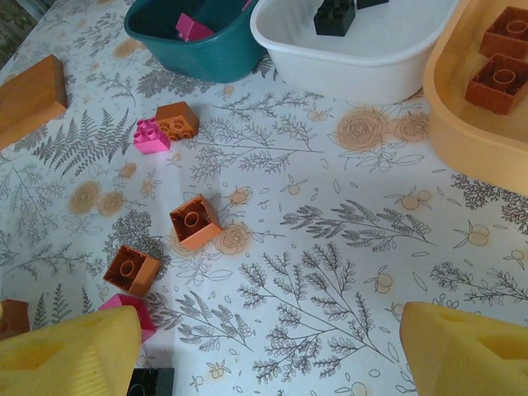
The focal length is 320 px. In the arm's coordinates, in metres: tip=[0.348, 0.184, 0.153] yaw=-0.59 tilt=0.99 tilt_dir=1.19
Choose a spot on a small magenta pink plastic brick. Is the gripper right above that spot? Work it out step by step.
Small magenta pink plastic brick: pixel (191, 30)
Where the gripper would land: (335, 353)
Offset right in the picture ~ -0.114 m
Offset up in the picture ~ 0.332 m
Picture right, in the arm's axes = (cos(yaw), sin(yaw)) = (cos(-0.59), sin(-0.59)) = (0.831, -0.556)
Picture up, in the arm's axes = (-sin(yaw), cos(yaw)) = (0.556, 0.831)
Move = offset right * picture right + offset up * picture up = -0.114 * (0.831, -0.556) + 0.332 * (0.556, 0.831) = (0.090, 0.339) m
Target = tip + move = (0.348, 0.184) + (0.090, 0.339) = (0.438, 0.523) m
Distance to move = sqrt(0.090**2 + 0.339**2) = 0.351 m
Lined up (within 0.02 m)? 0.351 >= 0.02, so no
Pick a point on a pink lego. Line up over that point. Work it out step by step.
Pink lego: pixel (151, 140)
Where the gripper would land: (335, 353)
Offset right in the picture ~ -0.154 m
Offset up in the picture ~ 0.196 m
Picture right, in the arm's axes = (cos(yaw), sin(yaw)) = (cos(-0.59), sin(-0.59)) = (0.831, -0.556)
Picture up, in the arm's axes = (-sin(yaw), cos(yaw)) = (0.556, 0.831)
Move = offset right * picture right + offset up * picture up = -0.154 * (0.831, -0.556) + 0.196 * (0.556, 0.831) = (-0.019, 0.248) m
Target = tip + move = (0.348, 0.184) + (-0.019, 0.248) = (0.329, 0.432) m
Distance to move = sqrt((-0.019)**2 + 0.248**2) = 0.249 m
Lined up before the move (within 0.02 m)? 0.249 >= 0.02, so no
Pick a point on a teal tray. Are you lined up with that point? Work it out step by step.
Teal tray: pixel (224, 57)
Where the gripper would land: (335, 353)
Offset right in the picture ~ -0.067 m
Offset up in the picture ~ 0.258 m
Picture right, in the arm's axes = (cos(yaw), sin(yaw)) = (cos(-0.59), sin(-0.59)) = (0.831, -0.556)
Picture up, in the arm's axes = (-sin(yaw), cos(yaw)) = (0.556, 0.831)
Move = offset right * picture right + offset up * picture up = -0.067 * (0.831, -0.556) + 0.258 * (0.556, 0.831) = (0.088, 0.252) m
Target = tip + move = (0.348, 0.184) + (0.088, 0.252) = (0.436, 0.436) m
Distance to move = sqrt(0.088**2 + 0.252**2) = 0.267 m
Lined up (within 0.02 m)? 0.267 >= 0.02, so no
